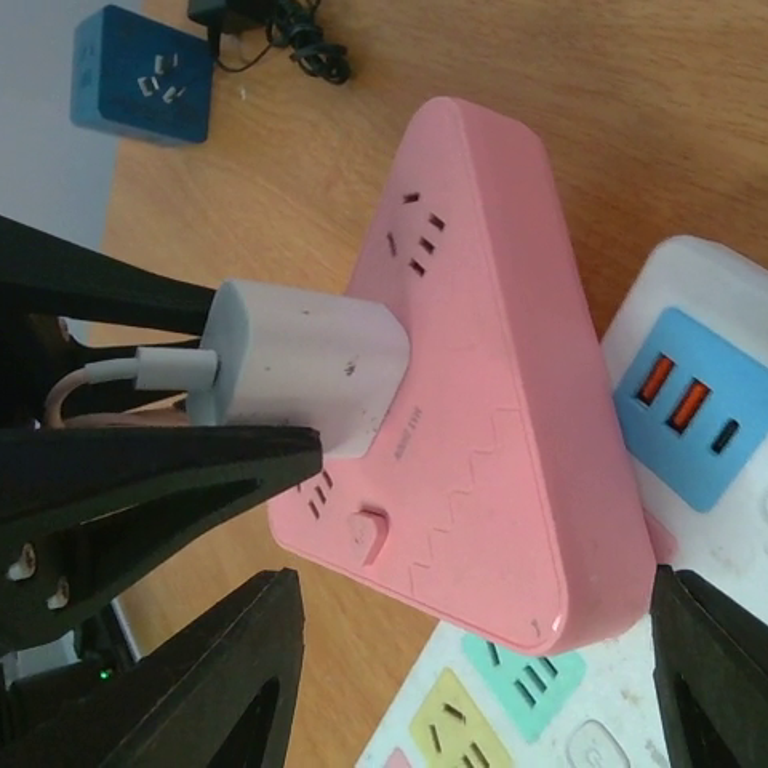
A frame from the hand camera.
**Suppose someone exchanges the positions of the plug and the socket; where would the plug sit relative to the socket in the photo, left or right?**
right

**Moving a pointer leftward across the image, is the plug reached after the socket?**
yes

